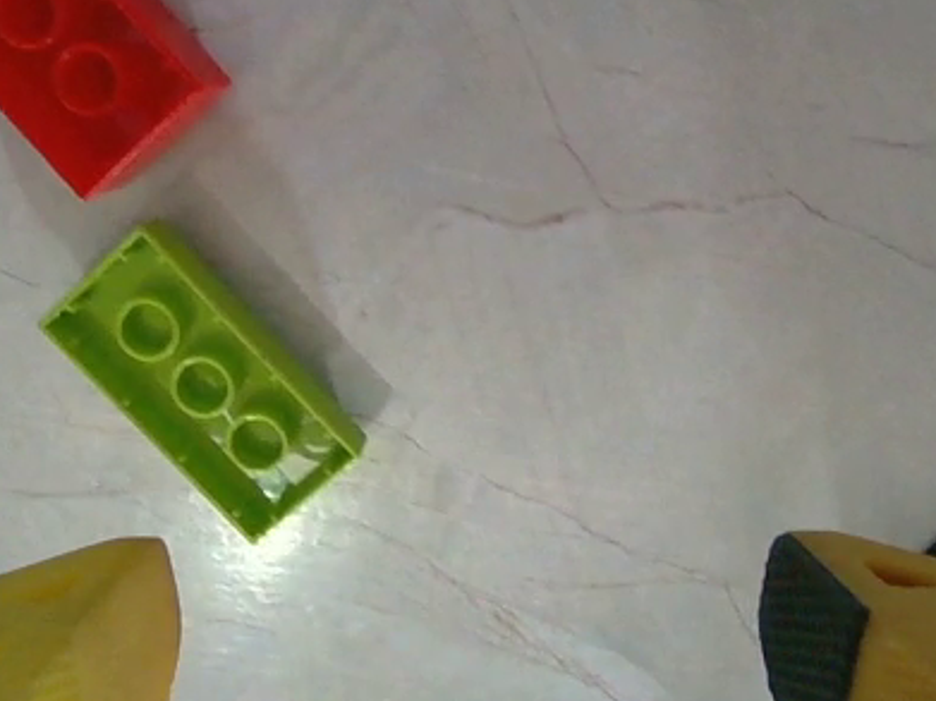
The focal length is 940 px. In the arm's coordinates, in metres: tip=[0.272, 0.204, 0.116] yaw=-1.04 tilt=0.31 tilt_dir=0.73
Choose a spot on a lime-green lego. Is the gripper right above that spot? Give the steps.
Lime-green lego: pixel (166, 338)
Where the gripper would land: (498, 323)
Gap right in the picture: about -0.068 m
Gap up in the picture: about -0.002 m
Picture right, in the arm's axes = (cos(yaw), sin(yaw)) = (cos(-1.04), sin(-1.04)) = (0.506, -0.862)
Picture up, in the arm's axes = (-sin(yaw), cos(yaw)) = (0.862, 0.506)
Move = gap right * picture right + gap up * picture up = -0.068 * (0.506, -0.862) + (-0.002) * (0.862, 0.506) = (-0.036, 0.058) m
Goal = tip + move = (0.272, 0.204) + (-0.036, 0.058) = (0.236, 0.262) m
Distance to move = sqrt((-0.036)^2 + 0.058^2) = 0.068 m
Lined up (within 0.02 m)? 0.068 >= 0.02, so no
